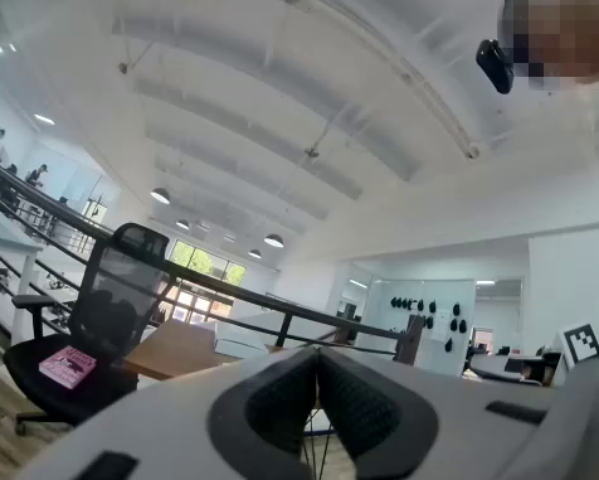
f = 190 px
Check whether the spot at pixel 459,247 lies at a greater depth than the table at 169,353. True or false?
true
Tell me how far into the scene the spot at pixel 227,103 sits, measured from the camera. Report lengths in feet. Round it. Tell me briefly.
I'd estimate 10 feet.
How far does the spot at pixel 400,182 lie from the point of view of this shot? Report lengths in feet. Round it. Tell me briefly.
Maybe 10 feet.
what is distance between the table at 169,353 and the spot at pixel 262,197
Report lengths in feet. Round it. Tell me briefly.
I'd say 17 feet.
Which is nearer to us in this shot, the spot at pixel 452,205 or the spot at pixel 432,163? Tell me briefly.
Pretty sure it's the spot at pixel 452,205.
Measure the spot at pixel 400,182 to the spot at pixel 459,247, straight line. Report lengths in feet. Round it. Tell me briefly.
That's roughly 6 feet.
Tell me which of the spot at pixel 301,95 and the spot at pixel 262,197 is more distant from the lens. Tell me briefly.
Probably the spot at pixel 262,197.
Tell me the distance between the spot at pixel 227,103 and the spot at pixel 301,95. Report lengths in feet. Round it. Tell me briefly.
Roughly 5 feet.
